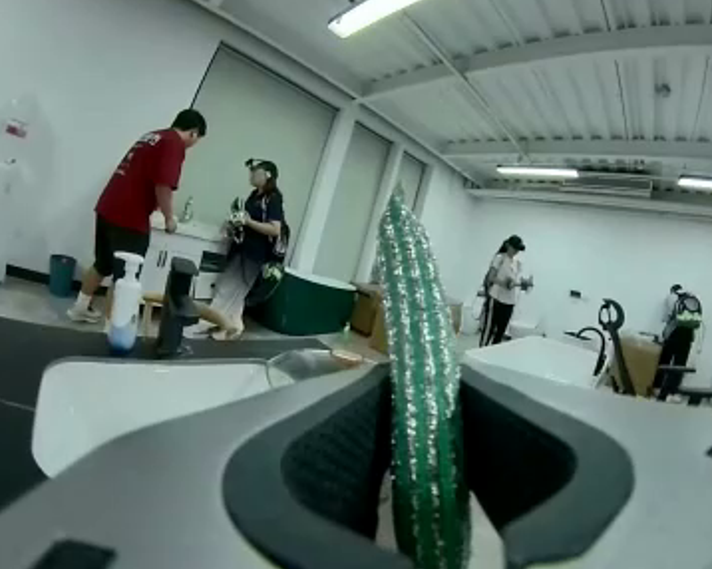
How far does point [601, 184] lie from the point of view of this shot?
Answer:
Depth: 3.04m.
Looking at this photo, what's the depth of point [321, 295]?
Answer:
Depth: 3.17m.
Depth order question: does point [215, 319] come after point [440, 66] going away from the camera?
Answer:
no
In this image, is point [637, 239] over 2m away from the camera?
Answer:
yes
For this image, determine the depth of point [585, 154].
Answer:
I'd estimate 2.61m.
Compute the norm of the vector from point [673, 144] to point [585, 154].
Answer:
Looks like 1.03m.
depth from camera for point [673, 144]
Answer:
Estimated at 1.84m.
